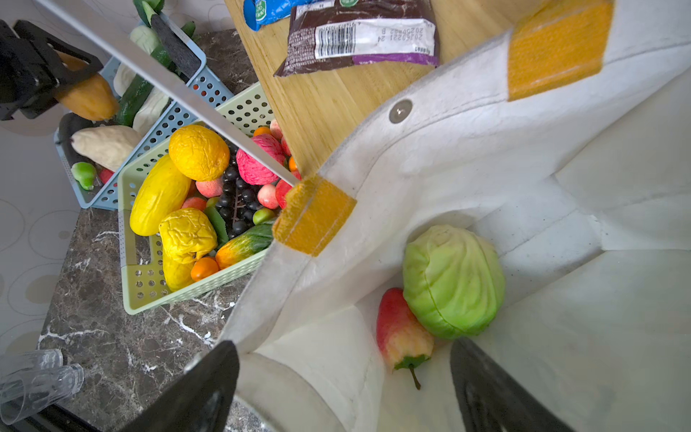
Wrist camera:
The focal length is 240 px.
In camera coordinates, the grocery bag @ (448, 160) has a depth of seven inches.
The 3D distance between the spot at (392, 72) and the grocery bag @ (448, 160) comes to three inches.
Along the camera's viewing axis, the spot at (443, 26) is seven inches out.
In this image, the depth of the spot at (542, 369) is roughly eight inches.
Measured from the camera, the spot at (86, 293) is eighteen inches away.
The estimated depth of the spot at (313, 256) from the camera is five inches.
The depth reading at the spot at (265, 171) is thirteen inches.
